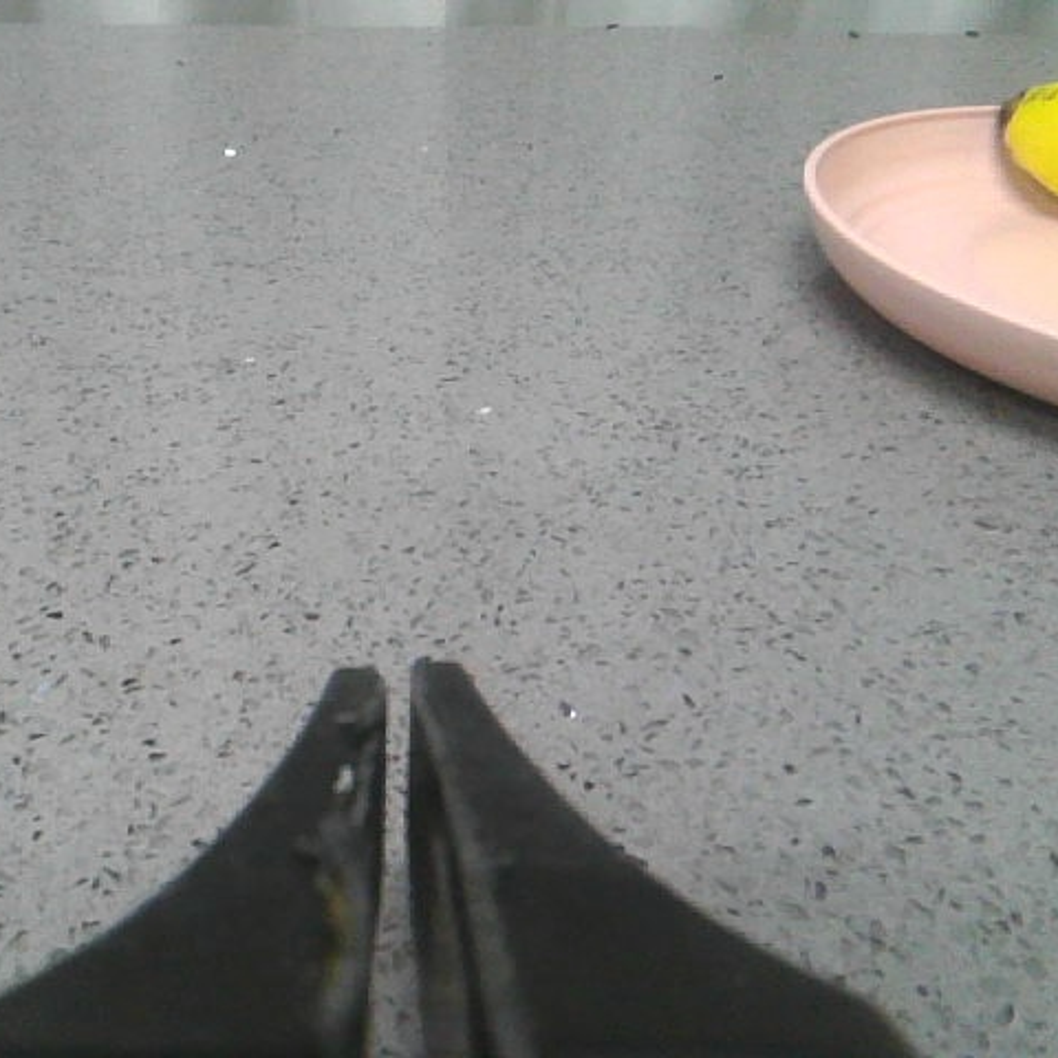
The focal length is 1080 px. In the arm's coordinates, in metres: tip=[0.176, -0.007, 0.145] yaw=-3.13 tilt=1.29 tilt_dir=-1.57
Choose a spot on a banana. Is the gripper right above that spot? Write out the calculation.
Banana: at (1050, 120)
Spot straight below the gripper: (370, 988)
Gap right in the picture ~ 0.204 m
Gap up in the picture ~ 0.266 m
Picture right, in the arm's axes = (cos(yaw), sin(yaw)) = (cos(-3.13), sin(-3.13)) = (-1.000, -0.012)
Picture up, in the arm's axes = (-sin(yaw), cos(yaw)) = (0.012, -1.000)
Move = gap right * picture right + gap up * picture up = 0.204 * (-1.000, -0.012) + 0.266 * (0.012, -1.000) = (-0.201, -0.268) m
Target = tip + move = (0.176, -0.007) + (-0.201, -0.268) = (-0.025, -0.275) m
Distance to move = sqrt((-0.201)**2 + (-0.268)**2) = 0.335 m
Lined up (within 0.02 m)? 0.335 >= 0.02, so no
